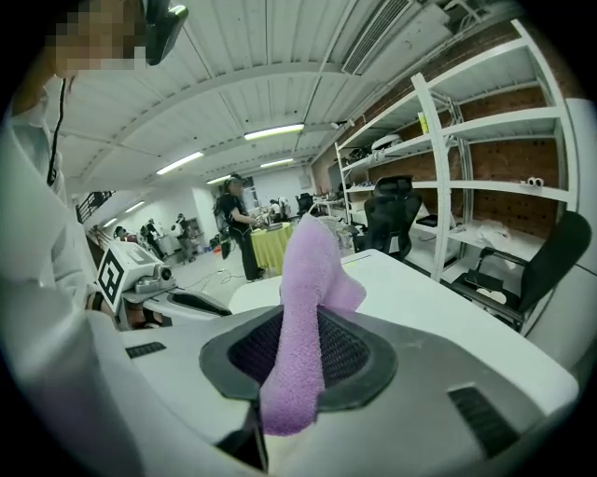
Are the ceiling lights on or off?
The ceiling lights are on.
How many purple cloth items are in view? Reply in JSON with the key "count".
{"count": 1}
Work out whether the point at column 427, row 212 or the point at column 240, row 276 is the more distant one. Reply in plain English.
The point at column 240, row 276, I'd say.
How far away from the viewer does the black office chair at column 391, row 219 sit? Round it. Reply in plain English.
Estimated at 1.0 m.
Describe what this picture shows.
A fisheye view of a workshop-like room, with a fuzzy purple cloth item on a grey device in front, a white table, black office chairs, white shelving and people working in the background.
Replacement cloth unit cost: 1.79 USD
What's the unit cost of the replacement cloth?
The replacement cloth costs 1.79 USD per unit.
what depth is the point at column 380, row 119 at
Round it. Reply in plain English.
I'd say 1.3 m.
